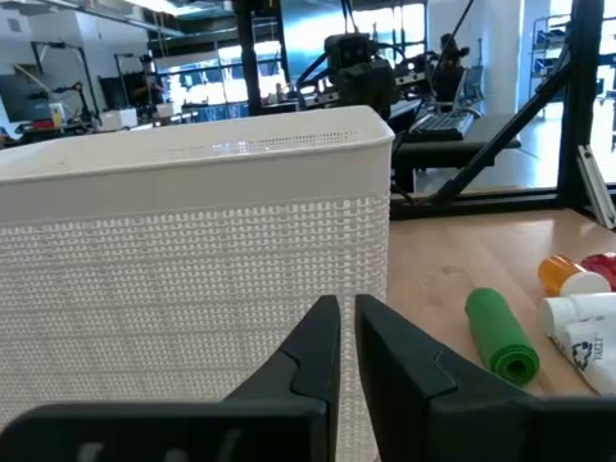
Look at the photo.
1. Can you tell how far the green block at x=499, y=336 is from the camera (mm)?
350
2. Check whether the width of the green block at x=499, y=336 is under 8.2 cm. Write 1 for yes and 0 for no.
1
